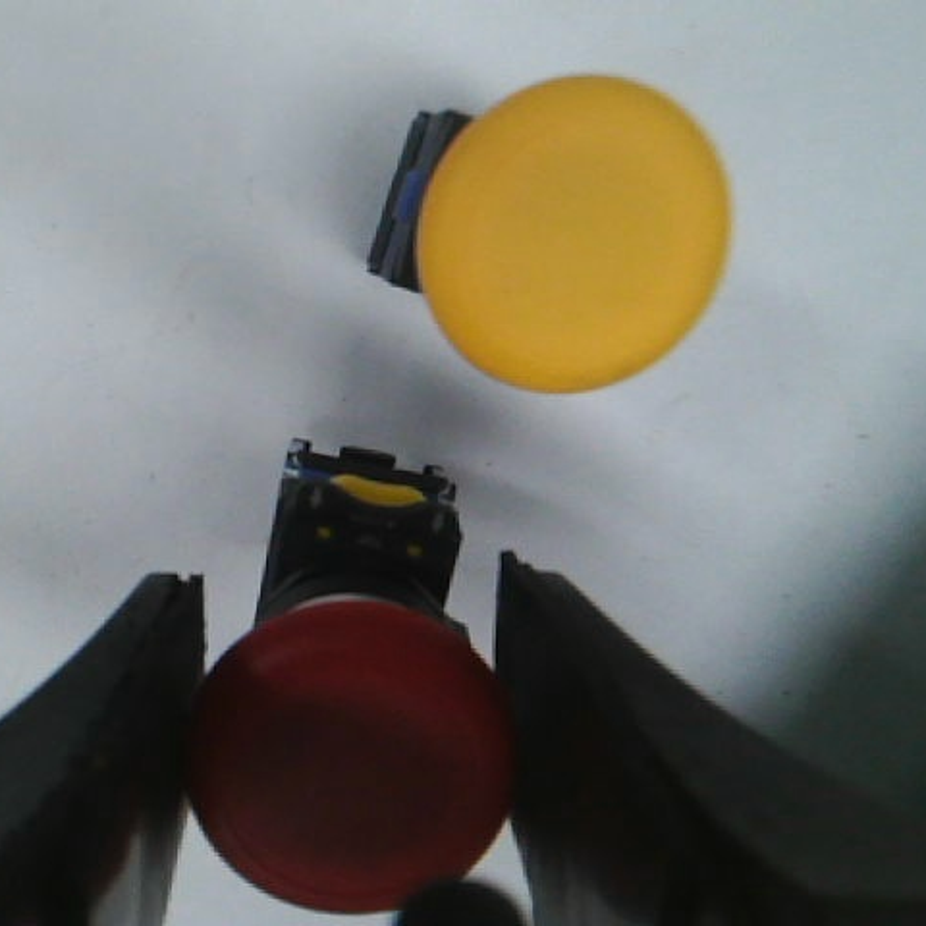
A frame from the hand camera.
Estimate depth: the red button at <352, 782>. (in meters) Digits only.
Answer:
0.106
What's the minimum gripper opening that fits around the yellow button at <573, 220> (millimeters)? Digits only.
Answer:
37
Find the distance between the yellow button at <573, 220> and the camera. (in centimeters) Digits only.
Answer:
11.2
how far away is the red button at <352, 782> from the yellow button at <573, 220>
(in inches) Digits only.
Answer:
2.7
